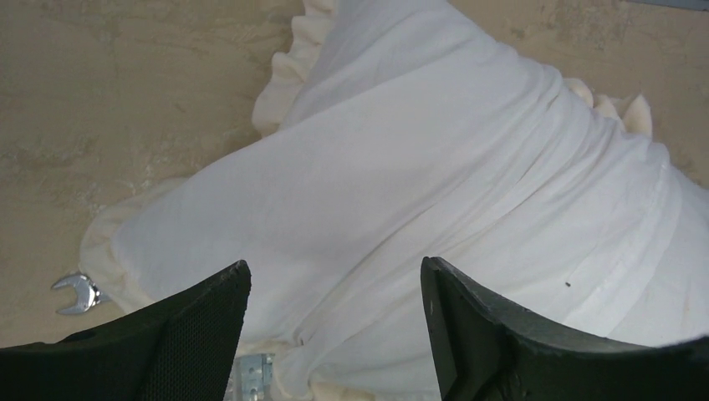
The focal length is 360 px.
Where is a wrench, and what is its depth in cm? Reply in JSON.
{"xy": [89, 296], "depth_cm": 31.8}
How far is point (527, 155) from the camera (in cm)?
22.4
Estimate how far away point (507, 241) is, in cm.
21.6
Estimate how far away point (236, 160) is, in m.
0.253
